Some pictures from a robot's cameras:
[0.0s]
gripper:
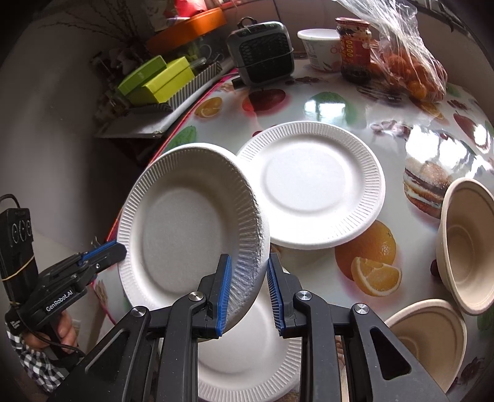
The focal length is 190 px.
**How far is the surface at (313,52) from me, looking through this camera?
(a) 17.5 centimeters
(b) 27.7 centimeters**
b

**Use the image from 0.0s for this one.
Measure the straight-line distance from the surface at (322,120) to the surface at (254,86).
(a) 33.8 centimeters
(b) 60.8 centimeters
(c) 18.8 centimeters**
c

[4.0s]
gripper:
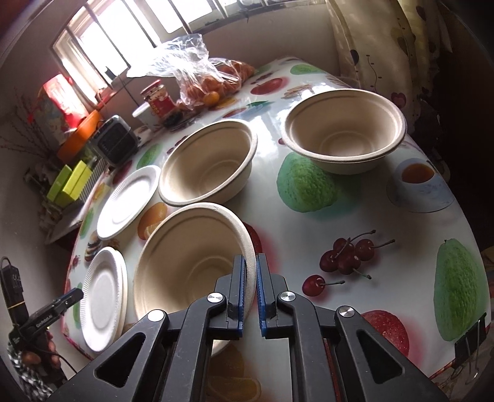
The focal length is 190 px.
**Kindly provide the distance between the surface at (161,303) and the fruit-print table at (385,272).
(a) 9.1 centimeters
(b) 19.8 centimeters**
b

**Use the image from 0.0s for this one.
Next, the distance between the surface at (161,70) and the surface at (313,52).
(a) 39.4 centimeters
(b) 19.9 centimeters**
a

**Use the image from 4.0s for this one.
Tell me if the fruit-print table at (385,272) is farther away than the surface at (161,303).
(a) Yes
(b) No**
b

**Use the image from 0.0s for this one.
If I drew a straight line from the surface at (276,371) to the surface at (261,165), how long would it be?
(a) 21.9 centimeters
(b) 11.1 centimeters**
a

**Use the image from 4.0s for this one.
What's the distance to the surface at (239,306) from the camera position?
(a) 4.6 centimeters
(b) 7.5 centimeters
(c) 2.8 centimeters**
b

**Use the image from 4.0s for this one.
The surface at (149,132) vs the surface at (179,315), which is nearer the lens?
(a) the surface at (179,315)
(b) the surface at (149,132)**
a

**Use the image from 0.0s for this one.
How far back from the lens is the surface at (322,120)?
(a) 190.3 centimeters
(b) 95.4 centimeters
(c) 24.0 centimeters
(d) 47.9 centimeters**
c

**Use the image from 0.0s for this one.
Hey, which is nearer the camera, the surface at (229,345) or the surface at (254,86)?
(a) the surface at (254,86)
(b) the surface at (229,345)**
b

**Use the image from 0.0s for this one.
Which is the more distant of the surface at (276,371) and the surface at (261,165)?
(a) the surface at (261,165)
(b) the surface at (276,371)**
a

